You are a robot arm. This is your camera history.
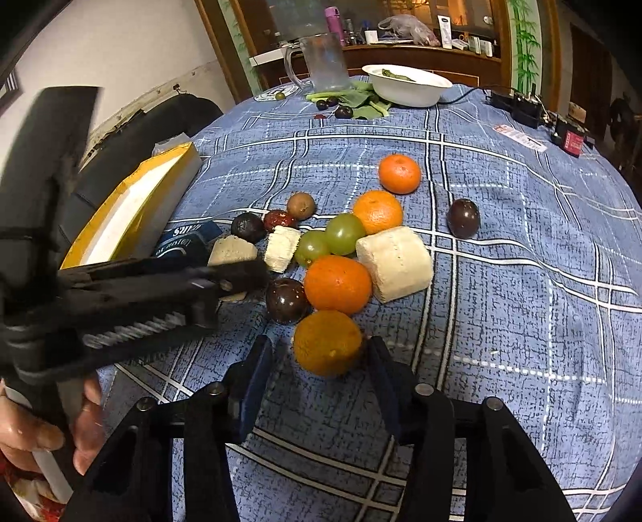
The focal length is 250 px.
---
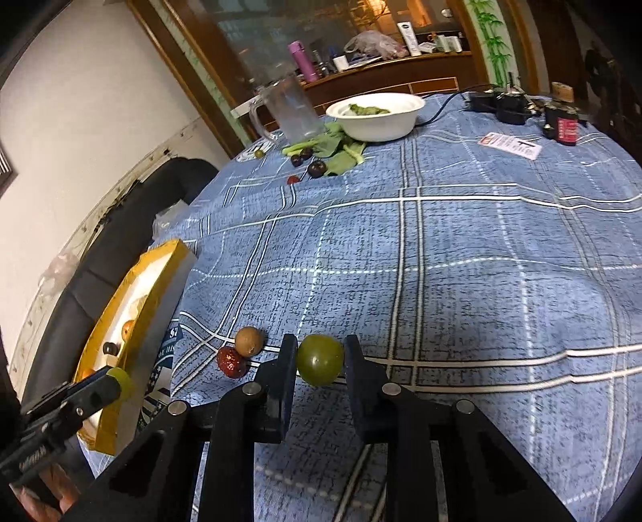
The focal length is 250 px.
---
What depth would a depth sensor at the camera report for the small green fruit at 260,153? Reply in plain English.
Relative to the camera, the small green fruit at 260,153 sits at a depth of 51.9 cm.
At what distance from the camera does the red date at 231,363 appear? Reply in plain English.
From the viewpoint of this photo, the red date at 231,363 is 16.4 cm away.
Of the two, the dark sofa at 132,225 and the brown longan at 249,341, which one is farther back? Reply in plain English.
Measured from the camera, the farther of the dark sofa at 132,225 and the brown longan at 249,341 is the dark sofa.
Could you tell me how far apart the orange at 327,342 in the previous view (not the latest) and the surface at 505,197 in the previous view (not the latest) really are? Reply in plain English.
Measured point to point, the orange at 327,342 in the previous view (not the latest) and the surface at 505,197 in the previous view (not the latest) are 18.7 cm apart.
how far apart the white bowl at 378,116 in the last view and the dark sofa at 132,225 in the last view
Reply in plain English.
The direct distance between the white bowl at 378,116 in the last view and the dark sofa at 132,225 in the last view works out to 116.6 cm.
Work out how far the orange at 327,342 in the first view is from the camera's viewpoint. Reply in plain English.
The orange at 327,342 in the first view is at a depth of 10.6 cm.
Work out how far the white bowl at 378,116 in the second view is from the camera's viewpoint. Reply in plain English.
From where the picture was taken, the white bowl at 378,116 in the second view is about 26.0 cm away.
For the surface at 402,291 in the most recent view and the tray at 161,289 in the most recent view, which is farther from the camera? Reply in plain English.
Of the surface at 402,291 in the most recent view and the tray at 161,289 in the most recent view, the one farther from the camera is the tray at 161,289 in the most recent view.
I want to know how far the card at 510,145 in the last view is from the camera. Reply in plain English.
Measured from the camera, the card at 510,145 in the last view is 20.9 cm away.
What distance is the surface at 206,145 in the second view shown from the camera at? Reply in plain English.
Relative to the camera, the surface at 206,145 in the second view shown sits at a depth of 145.0 cm.
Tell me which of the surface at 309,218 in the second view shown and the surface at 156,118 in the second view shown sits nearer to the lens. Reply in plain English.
For the surface at 309,218 in the second view shown versus the surface at 156,118 in the second view shown, closer to the camera is the surface at 309,218 in the second view shown.
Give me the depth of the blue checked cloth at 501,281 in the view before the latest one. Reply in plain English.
The distance from the camera to the blue checked cloth at 501,281 in the view before the latest one is 12.6 cm.
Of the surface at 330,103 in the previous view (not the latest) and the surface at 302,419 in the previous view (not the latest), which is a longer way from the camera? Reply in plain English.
As for the surface at 330,103 in the previous view (not the latest) and the surface at 302,419 in the previous view (not the latest), the farther away is the surface at 330,103 in the previous view (not the latest).
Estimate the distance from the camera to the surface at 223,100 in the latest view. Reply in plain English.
The scene depth at the surface at 223,100 in the latest view is 117.3 cm.
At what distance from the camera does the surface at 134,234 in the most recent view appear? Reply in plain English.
From the lens, the surface at 134,234 in the most recent view is about 92.1 cm away.
